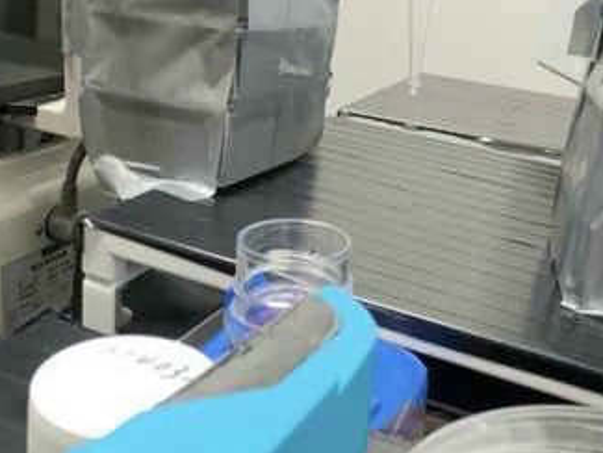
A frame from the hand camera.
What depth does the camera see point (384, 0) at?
around 117.0 cm
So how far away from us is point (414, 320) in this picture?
around 27.2 cm
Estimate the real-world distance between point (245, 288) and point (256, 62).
around 16.5 cm
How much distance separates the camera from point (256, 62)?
around 36.0 cm
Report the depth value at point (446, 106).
around 62.9 cm
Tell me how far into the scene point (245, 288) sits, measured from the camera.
around 22.2 cm
